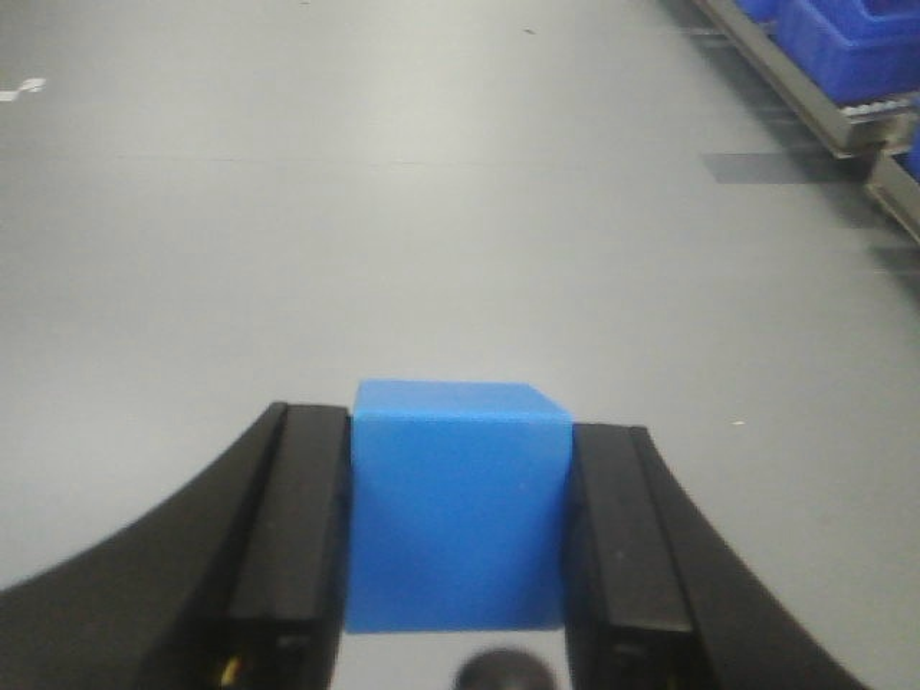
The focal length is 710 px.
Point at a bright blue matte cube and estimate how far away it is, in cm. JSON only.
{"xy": [457, 509], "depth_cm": 11.1}
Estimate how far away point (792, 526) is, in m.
1.176
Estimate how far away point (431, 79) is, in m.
2.173
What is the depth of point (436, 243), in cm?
161.2
